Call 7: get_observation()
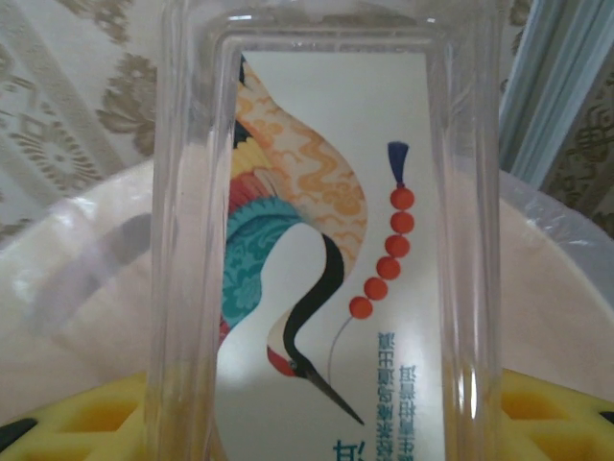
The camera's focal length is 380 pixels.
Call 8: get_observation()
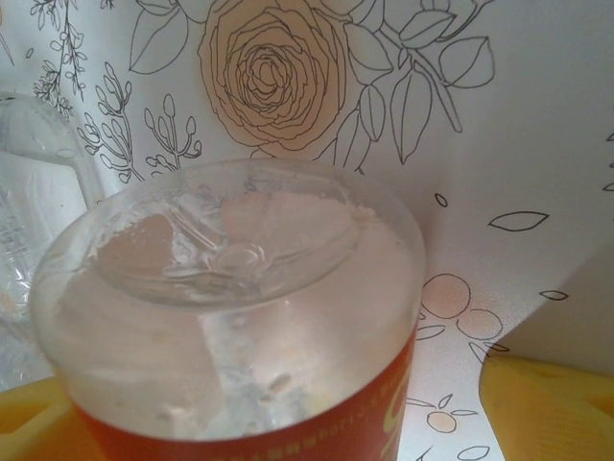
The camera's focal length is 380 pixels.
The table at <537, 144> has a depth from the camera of 6.4 cm.
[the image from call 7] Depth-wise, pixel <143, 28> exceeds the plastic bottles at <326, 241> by 13.5 cm.
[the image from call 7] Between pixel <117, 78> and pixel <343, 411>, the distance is 22.6 cm.
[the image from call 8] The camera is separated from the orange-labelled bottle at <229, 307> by 7.9 cm.
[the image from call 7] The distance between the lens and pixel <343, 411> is 6.2 cm.
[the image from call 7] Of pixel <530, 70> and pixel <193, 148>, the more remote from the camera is pixel <530, 70>.
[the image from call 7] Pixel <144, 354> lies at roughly 23.4 cm from the camera.
